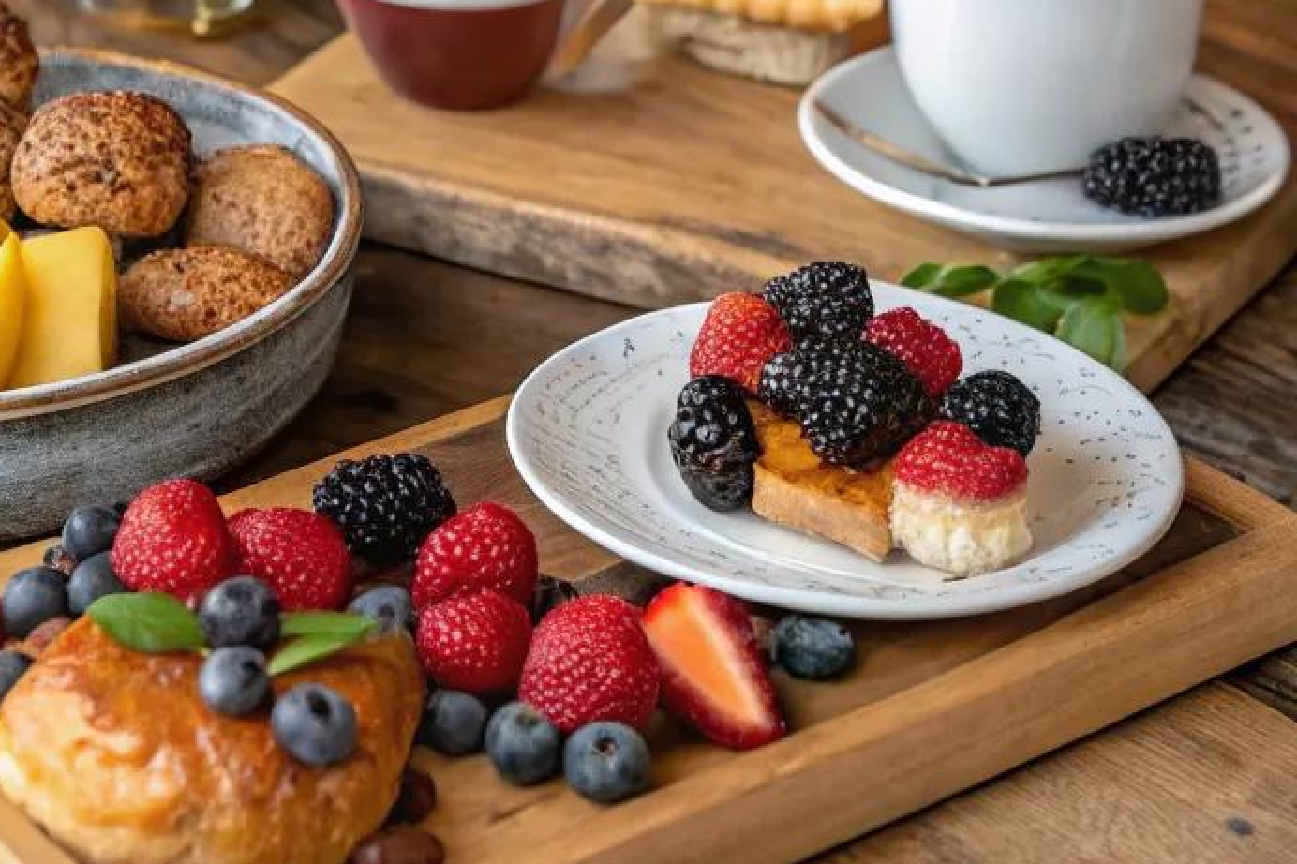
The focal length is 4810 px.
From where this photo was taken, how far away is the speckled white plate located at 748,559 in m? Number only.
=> 1.24
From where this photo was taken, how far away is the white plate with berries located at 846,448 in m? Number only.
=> 1.23
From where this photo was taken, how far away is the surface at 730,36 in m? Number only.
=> 1.57
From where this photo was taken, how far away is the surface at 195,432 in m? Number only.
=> 1.30
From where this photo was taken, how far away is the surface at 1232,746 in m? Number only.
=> 1.22
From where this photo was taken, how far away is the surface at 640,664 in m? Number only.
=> 1.17
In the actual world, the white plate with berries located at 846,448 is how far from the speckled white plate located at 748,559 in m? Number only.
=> 0.04
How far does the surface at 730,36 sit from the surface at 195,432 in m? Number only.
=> 0.34
